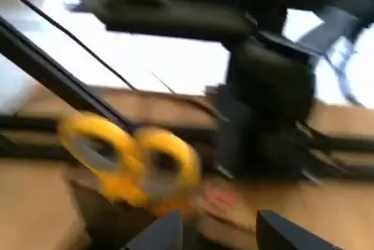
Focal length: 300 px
required lateral move for the organizer at (112, 217)	Left.
forward gap from the jaw tips along the gripper's pointing direction to the organizer at (112, 217)	12.7 cm.
